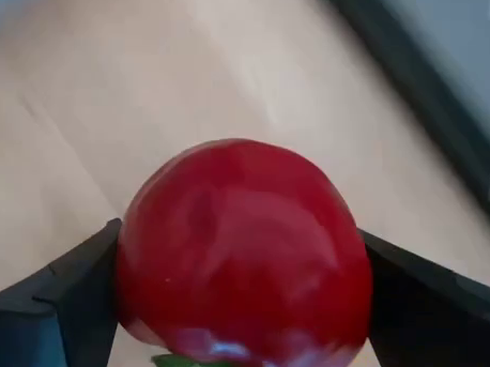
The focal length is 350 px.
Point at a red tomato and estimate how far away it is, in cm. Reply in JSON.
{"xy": [245, 278], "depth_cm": 6.8}
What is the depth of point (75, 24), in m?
0.196
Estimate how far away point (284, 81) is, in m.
0.192
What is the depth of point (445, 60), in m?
0.177
